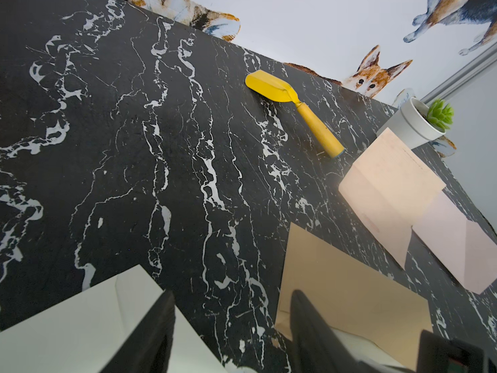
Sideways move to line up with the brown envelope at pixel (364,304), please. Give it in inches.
right 6.0 inches
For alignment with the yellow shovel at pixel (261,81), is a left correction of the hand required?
no
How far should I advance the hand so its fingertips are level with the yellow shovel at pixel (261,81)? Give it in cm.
33.4 centimetres
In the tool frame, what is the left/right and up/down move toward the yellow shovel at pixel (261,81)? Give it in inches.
right 1.8 inches; up 2.0 inches
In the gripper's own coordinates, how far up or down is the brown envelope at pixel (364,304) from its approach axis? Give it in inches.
down 6.1 inches
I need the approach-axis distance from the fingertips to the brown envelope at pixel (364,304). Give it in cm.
10.7 centimetres
